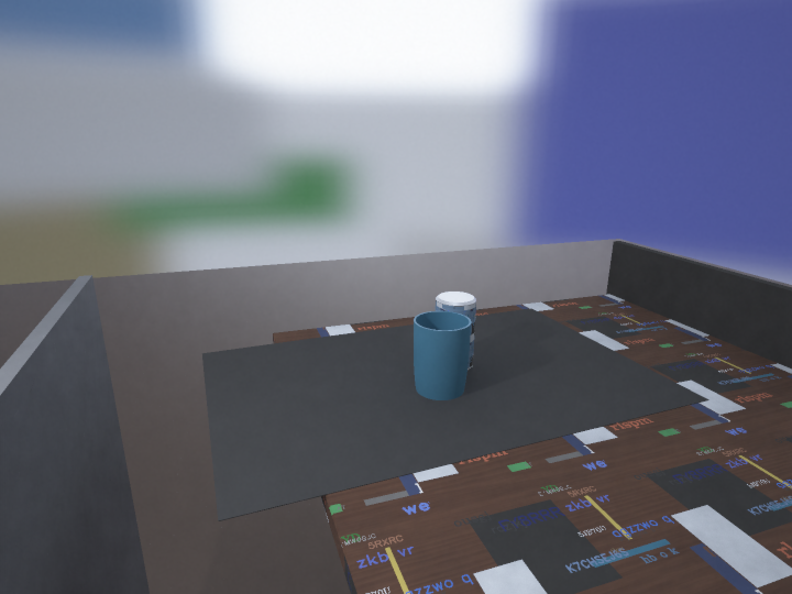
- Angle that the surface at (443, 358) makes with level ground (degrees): 89 deg
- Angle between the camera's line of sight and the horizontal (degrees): 18 deg
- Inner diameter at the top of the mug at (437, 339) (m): 0.079 metres
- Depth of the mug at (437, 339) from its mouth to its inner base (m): 0.109 metres
